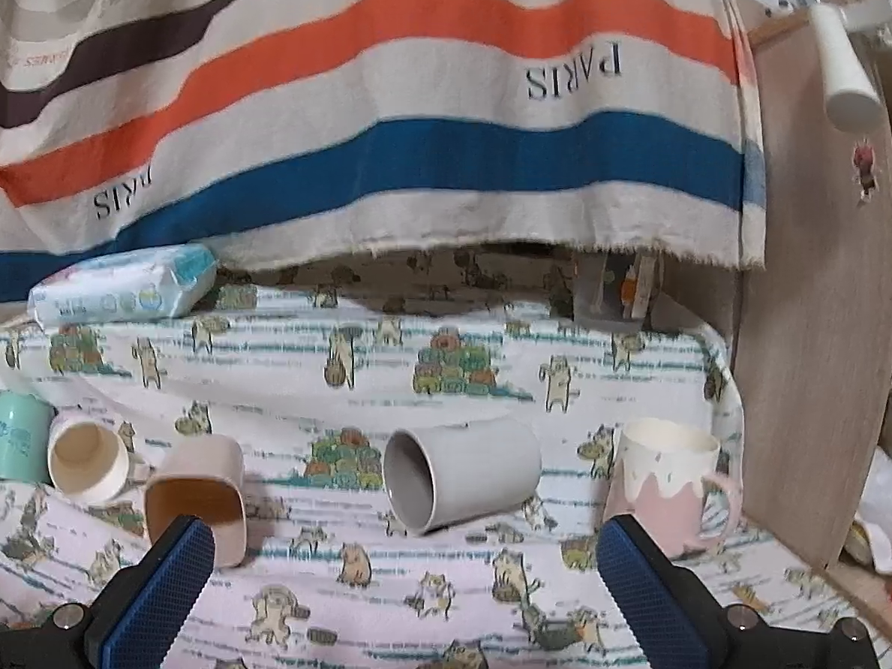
Q1. Jaw opening for the white mug at (442, 475) in mm? Leave out the unit.
A1. 74

Q2. distance from camera to the white mug at (442, 475) in mm? Leave out the unit.
A2. 320

Q3. what depth is the striped blanket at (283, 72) at
I need it in mm. Leave out the unit.
A3. 364

Q4. Give the true size of the white mug at (442, 475) along its longest axis. I need it in mm. Leave out the unit.
A4. 133

Q5. what is distance of the beige square cup at (200, 475) to the camera
I need it in mm. Leave out the unit.
A5. 280

